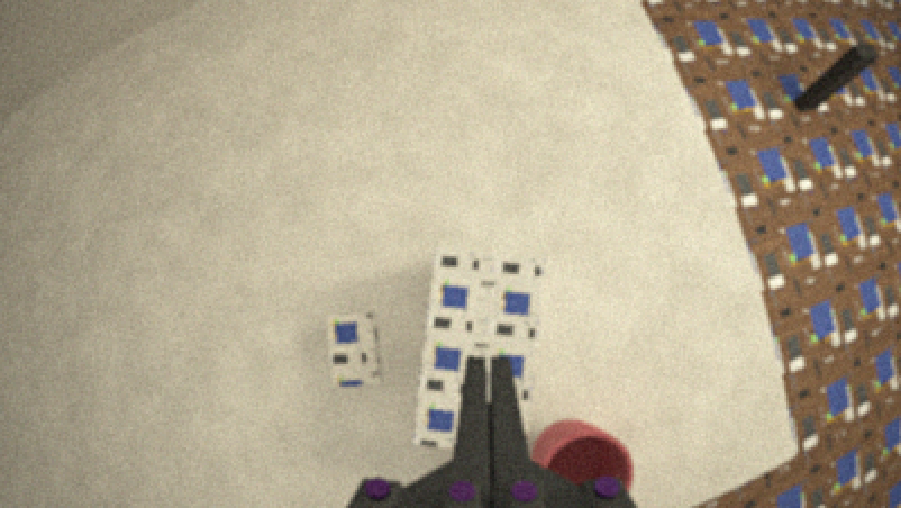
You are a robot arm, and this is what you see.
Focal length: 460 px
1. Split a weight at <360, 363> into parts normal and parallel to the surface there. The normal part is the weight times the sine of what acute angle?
about 90 deg
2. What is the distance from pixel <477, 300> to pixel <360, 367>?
about 162 mm
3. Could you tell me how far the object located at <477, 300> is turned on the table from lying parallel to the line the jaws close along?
about 84 deg
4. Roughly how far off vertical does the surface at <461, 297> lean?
about 90 deg
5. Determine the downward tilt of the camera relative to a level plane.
about 78 deg
